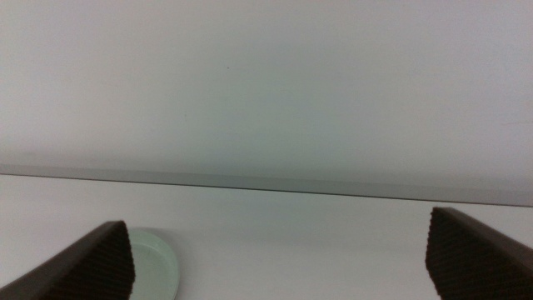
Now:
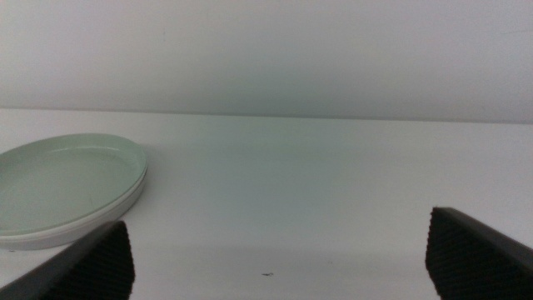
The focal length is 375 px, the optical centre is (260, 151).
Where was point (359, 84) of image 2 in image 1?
[365, 159]
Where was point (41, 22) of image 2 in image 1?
[71, 105]
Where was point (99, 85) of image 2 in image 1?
[126, 154]
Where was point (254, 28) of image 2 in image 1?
[268, 114]
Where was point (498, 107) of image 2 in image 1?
[496, 180]
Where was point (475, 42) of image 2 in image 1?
[476, 129]
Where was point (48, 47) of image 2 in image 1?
[79, 124]
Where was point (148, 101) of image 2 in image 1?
[171, 166]
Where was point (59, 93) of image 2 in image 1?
[91, 159]
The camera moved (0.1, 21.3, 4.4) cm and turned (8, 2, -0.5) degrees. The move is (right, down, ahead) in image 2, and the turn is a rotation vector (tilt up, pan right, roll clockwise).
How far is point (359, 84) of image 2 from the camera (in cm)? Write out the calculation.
Same point in image 1: (365, 159)
Lens distortion: small
With the camera's turn undone = (365, 159) rotated by (-8, -2, 0.5) degrees = (352, 212)
Shift in y = 212 - 84 = 128 px
Pixels from centre = 212 - 151 = 61 px
Depth = (focal length × move down - pixels from centre × move ahead) / shift = (375 × 21.3 - 61 × 4.4) / 128 = (7987.5 - 268.4) / 128 = 7719.1 / 128 = 60.3 cm
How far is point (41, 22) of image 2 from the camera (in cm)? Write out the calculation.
Same point in image 1: (71, 105)
Lens distortion: small
With the camera's turn undone = (71, 105) rotated by (-8, -2, 0.5) degrees = (56, 156)
Shift in y = 156 - 22 = 134 px
Pixels from centre = 156 - 151 = 5 px
Depth = (focal length × move down - pixels from centre × move ahead) / shift = (375 × 21.3 - 5 × 4.4) / 134 = (7987.5 - 22) / 134 = 7965.5 / 134 = 59.4 cm
